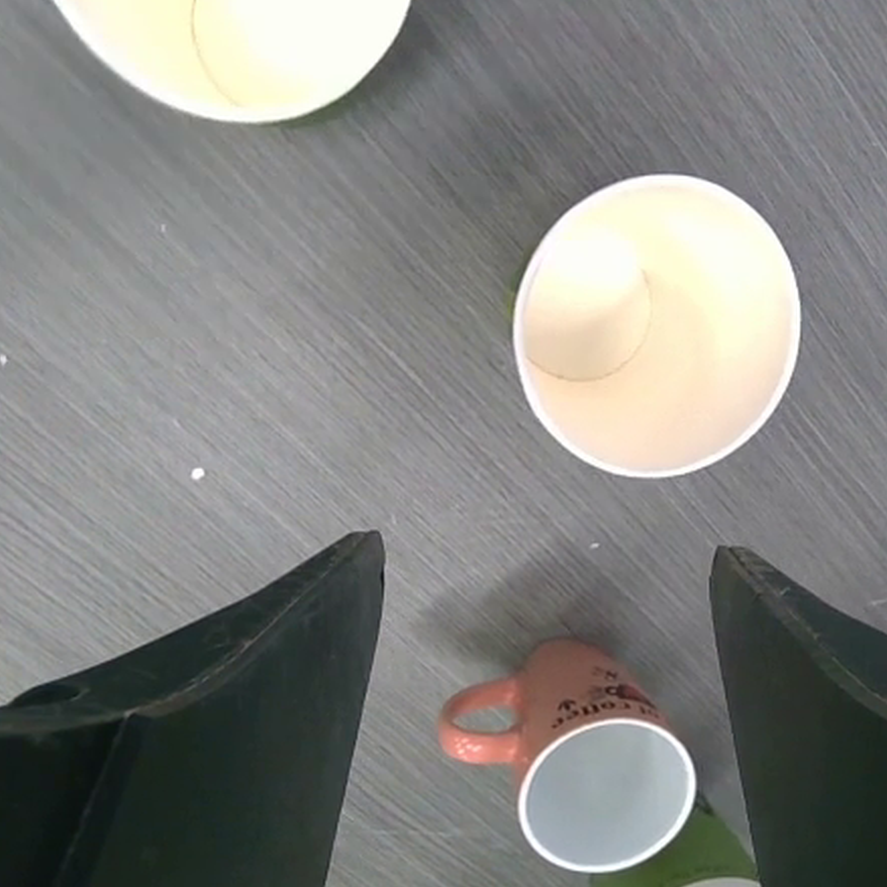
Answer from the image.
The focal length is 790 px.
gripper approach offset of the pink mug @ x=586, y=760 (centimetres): 4
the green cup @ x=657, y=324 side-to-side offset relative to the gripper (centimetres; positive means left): -4
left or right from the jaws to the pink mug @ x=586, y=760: right
